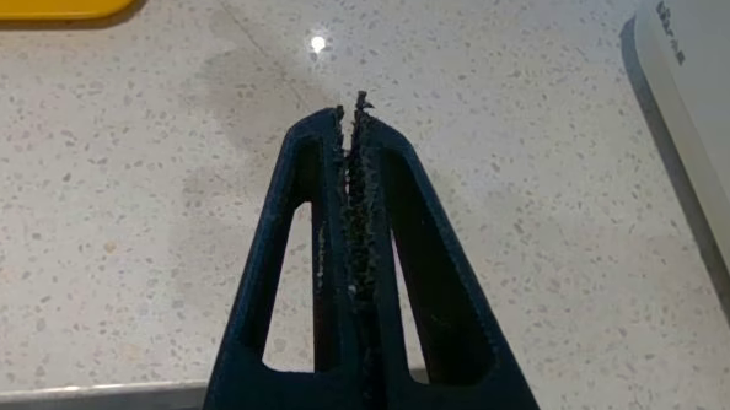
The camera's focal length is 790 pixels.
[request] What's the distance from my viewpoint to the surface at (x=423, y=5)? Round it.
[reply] About 42 cm from the camera.
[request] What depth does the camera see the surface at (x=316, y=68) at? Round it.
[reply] 38 cm.
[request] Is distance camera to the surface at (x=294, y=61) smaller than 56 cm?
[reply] yes
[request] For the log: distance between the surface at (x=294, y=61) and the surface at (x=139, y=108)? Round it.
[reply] I get 8 cm.
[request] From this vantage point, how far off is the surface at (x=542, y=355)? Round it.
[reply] About 34 cm from the camera.
